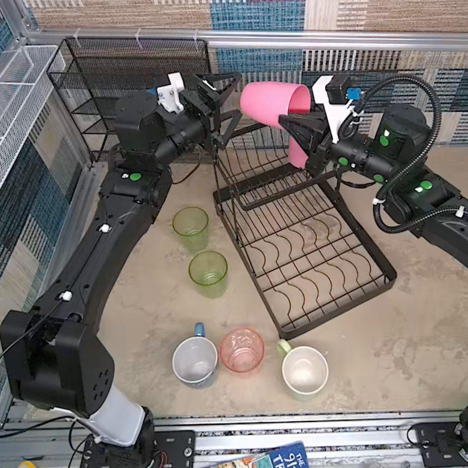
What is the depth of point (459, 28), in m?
0.99
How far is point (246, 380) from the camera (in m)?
0.83
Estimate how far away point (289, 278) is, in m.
0.96
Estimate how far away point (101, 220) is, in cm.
53.2
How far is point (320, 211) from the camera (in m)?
1.07
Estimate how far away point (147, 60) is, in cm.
102.8
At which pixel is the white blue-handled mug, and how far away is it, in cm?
(194, 358), 82.9 cm
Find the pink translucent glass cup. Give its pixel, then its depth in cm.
(242, 349), 86.2 cm
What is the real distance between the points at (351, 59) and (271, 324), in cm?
67.1
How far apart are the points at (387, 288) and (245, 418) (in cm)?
40.5
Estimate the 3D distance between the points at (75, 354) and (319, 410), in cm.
54.4
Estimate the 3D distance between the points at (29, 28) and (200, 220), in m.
0.58
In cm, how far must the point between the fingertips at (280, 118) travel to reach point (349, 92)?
14.4
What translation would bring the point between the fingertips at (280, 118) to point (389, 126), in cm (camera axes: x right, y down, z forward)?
13.8, 3.5, -13.6
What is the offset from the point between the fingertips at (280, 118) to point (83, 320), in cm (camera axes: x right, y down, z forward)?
-21.5, 25.6, -22.8
